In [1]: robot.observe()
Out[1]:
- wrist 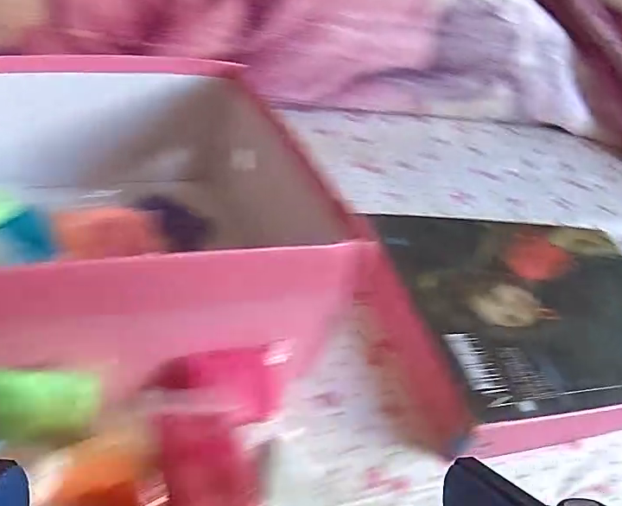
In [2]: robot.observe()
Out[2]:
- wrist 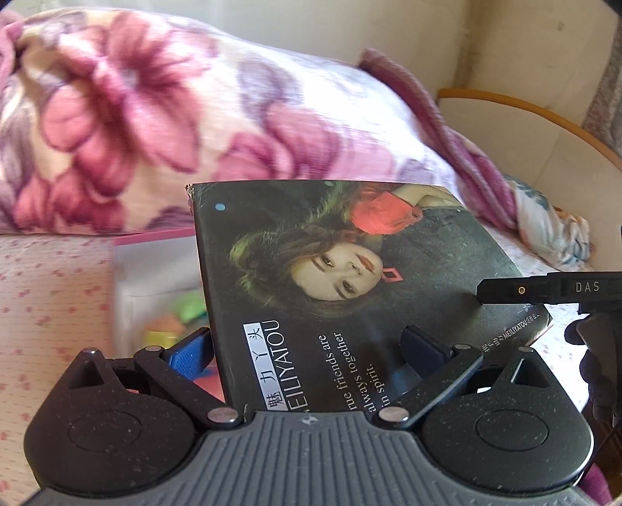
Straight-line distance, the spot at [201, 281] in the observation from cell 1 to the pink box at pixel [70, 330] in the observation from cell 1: 0.06 metres.
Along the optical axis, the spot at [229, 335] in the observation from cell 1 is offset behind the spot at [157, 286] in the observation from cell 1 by 0.05 metres.
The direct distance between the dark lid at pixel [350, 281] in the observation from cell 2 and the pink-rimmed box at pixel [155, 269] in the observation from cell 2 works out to 0.30 metres.
